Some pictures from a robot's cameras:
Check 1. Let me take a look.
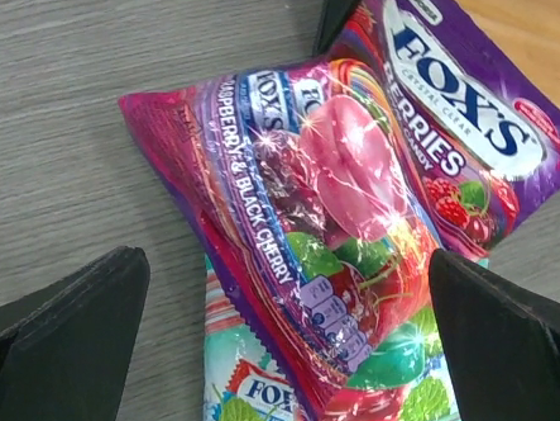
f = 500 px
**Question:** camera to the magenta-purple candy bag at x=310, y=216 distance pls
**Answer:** 17.3 centimetres

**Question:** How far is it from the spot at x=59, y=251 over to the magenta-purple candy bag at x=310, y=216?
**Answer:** 11.0 centimetres

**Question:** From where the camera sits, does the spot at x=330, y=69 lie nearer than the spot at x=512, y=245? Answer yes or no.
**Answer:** Yes

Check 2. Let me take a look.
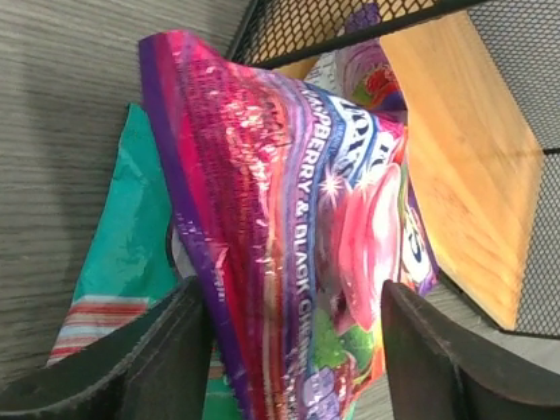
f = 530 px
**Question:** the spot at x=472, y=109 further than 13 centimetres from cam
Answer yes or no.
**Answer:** Yes

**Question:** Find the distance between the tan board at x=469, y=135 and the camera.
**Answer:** 32.2 centimetres

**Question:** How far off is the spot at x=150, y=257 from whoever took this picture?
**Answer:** 15.4 centimetres

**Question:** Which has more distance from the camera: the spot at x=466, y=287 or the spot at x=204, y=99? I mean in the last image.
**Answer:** The spot at x=466, y=287

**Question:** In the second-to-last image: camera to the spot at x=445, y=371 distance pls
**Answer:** 19.7 centimetres

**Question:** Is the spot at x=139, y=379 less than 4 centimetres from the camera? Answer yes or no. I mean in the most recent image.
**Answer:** No

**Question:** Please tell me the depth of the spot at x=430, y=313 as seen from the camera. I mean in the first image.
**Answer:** 20.0 centimetres

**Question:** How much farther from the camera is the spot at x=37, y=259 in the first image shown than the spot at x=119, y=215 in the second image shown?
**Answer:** 5.3 centimetres

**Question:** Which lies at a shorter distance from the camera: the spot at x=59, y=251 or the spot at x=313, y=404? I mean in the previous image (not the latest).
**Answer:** The spot at x=313, y=404

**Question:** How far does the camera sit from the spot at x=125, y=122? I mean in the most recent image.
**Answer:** 17.3 centimetres

